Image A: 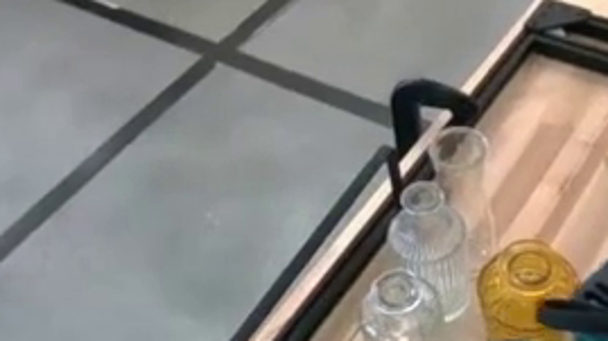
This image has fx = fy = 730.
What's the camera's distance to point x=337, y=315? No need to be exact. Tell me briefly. Close to 2 feet.
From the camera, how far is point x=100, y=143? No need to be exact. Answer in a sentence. I'd say 7 feet.
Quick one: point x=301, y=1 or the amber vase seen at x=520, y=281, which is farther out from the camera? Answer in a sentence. Point x=301, y=1 is deeper.
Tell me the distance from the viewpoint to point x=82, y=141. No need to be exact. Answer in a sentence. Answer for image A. It's 7 feet away.
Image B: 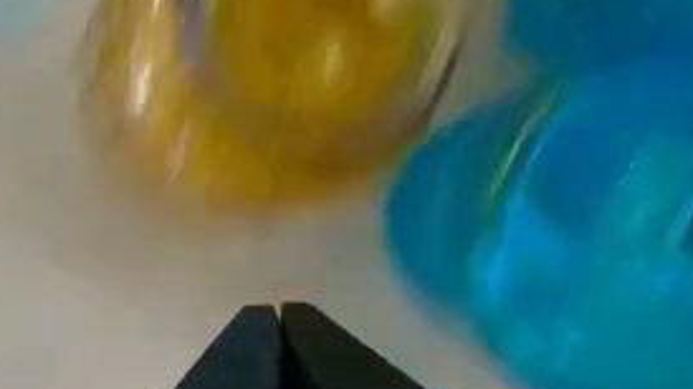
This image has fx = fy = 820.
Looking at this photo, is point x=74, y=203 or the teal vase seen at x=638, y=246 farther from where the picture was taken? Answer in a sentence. Point x=74, y=203, it's more distant.
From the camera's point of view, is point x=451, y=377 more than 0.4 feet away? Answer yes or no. yes
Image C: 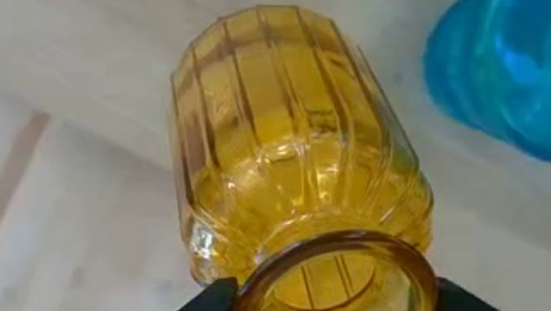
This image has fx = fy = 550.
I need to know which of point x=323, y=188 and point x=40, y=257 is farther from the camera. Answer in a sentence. I'd go with point x=40, y=257.
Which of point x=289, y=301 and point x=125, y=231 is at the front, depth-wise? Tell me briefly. Point x=289, y=301, I think.
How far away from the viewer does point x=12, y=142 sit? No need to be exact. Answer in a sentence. It's 1 foot away.
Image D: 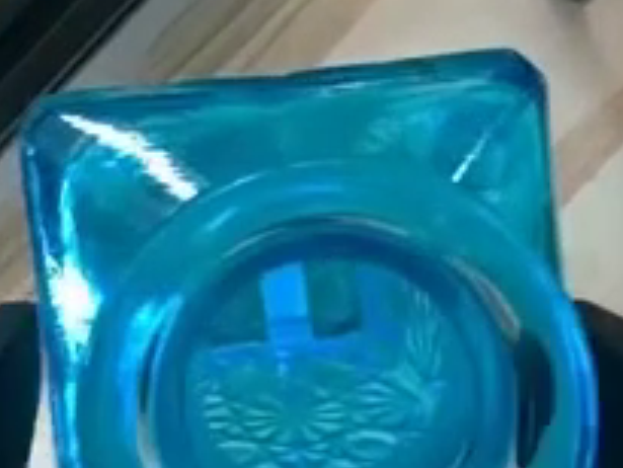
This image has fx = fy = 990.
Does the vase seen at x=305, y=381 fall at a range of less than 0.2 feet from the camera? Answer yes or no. no
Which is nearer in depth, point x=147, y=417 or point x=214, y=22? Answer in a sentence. I'd say point x=147, y=417.
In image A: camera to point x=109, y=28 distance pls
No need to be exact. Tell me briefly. Somewhere near 9 feet.
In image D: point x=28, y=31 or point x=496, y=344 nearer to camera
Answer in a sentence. That's point x=496, y=344.
